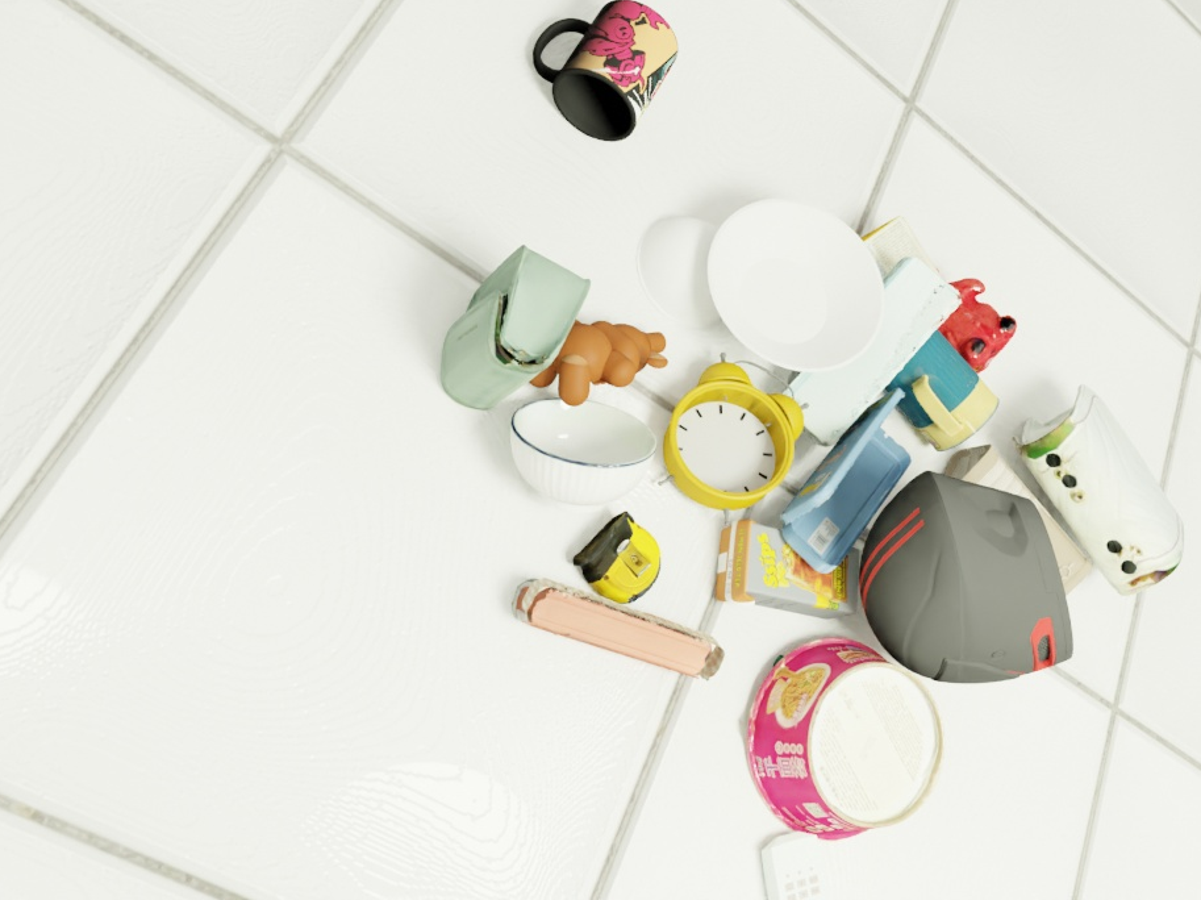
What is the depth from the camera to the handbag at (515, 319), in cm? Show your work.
Opposite edges: (556, 264), (461, 404)
Actual size across the line of sight: about 13.4 cm
Size in pixels = sqrt((556 - 461)^2 + (404 - 264)^2) = 169 px
Focal length: about 1210 px
Distance from the camera = focal length * actual size / size in pixels = 1210 * 13.4 / 169 = 95.9 cm
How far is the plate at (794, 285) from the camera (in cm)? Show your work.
Opposite edges: (707, 284), (882, 284)
Actual size across the line of sight: about 16.2 cm
Size in pixels = 882 - 707 = 175 px
Distance from the camera = focal length * actual size / size in pixels = 1210 * 16.2 / 175 = 112.0 cm
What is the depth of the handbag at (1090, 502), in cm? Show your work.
Opposite edges: (1051, 418), (1161, 581)
Actual size across the line of sight: about 20.9 cm
Size in pixels = sqrt((1161 - 1051)^2 + (581 - 418)^2) = 197 px
Distance from the camera = focal length * actual size / size in pixels = 1210 * 20.9 / 197 = 128.4 cm
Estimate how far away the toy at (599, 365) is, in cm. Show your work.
Opposite edges: (531, 384), (662, 334)
Actual size across the line of sight: about 12.0 cm
Size in pixels = sqrt((662 - 531)^2 + (384 - 334)^2) = 140 px
Distance from the camera = focal length * actual size / size in pixels = 1210 * 12.0 / 140 = 103.7 cm
